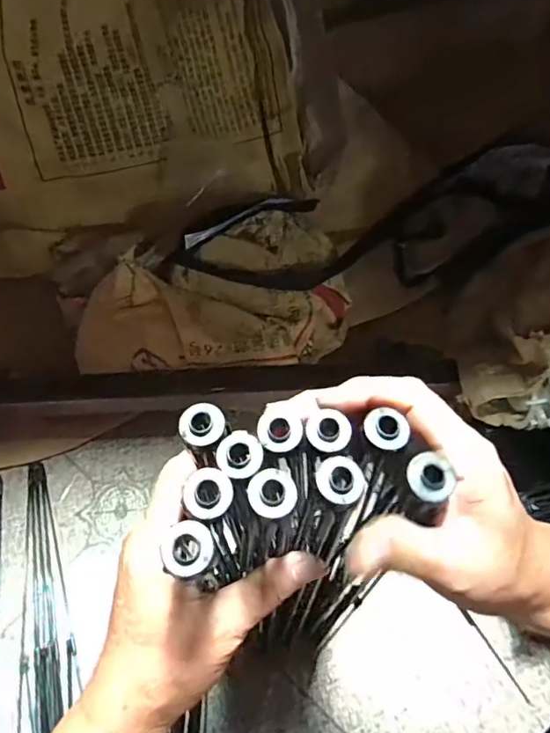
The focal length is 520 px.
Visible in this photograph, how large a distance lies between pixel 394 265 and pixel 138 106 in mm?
457

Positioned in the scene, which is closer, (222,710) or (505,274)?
(222,710)

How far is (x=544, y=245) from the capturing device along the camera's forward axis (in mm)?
703

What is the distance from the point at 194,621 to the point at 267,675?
463 millimetres

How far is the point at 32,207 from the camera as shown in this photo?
703 millimetres

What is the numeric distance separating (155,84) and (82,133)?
0.436ft

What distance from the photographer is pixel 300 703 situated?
25.20 inches

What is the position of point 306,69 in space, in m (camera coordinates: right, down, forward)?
(0.048, -0.451, 0.756)

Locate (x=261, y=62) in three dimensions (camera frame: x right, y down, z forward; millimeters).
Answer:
(-20, -470, 765)

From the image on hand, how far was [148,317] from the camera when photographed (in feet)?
2.125

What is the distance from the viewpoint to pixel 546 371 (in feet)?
2.098

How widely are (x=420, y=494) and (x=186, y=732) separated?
0.562 metres

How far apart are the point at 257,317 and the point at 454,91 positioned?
20.44 inches

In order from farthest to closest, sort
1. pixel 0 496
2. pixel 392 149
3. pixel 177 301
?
pixel 392 149
pixel 0 496
pixel 177 301

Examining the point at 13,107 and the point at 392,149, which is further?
the point at 392,149

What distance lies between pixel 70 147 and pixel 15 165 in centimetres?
8.4

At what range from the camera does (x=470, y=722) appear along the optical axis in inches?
25.69

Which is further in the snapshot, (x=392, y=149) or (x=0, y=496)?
(x=392, y=149)

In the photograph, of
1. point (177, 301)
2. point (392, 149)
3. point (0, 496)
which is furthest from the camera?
point (392, 149)

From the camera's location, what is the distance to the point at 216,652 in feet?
0.810

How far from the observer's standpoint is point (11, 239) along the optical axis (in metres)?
0.686

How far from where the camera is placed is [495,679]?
67.0 cm

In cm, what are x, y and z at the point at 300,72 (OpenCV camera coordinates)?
(3.9, -44.9, 76.0)
